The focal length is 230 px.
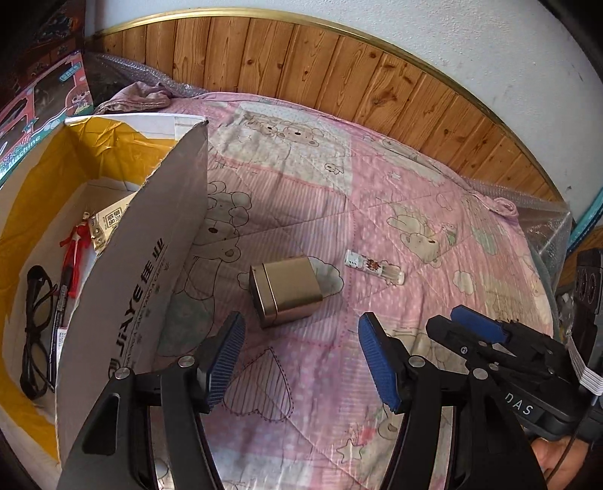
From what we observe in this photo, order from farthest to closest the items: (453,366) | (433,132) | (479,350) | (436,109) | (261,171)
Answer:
(433,132)
(436,109)
(261,171)
(453,366)
(479,350)

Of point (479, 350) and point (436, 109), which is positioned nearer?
point (479, 350)

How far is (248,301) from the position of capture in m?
0.217

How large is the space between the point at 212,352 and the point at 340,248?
218mm

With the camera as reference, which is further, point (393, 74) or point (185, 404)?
point (393, 74)

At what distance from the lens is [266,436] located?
6.03 inches

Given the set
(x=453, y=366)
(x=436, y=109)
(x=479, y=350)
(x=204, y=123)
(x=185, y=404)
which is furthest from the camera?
(x=436, y=109)

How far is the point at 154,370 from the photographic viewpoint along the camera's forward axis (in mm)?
158

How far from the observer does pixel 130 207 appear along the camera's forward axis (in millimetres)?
98

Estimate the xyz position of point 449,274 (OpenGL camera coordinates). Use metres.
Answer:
(0.234, -0.029, -0.312)

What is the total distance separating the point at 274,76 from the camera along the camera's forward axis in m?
0.387

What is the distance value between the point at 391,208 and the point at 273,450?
0.361 meters

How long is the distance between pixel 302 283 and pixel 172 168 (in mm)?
135

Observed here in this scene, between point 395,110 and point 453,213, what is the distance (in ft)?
0.851

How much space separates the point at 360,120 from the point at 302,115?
0.136m

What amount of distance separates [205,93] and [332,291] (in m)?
0.518

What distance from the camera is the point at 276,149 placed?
1.163 ft

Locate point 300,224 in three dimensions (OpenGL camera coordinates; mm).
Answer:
(-1, 39, -284)

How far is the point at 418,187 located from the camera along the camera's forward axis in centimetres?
41.7

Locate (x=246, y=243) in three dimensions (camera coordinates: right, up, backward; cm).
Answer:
(-6.0, 1.3, -24.9)

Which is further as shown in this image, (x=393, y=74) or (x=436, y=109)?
(x=436, y=109)

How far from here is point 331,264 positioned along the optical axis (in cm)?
26.3

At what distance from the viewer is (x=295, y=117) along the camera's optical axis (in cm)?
42.3
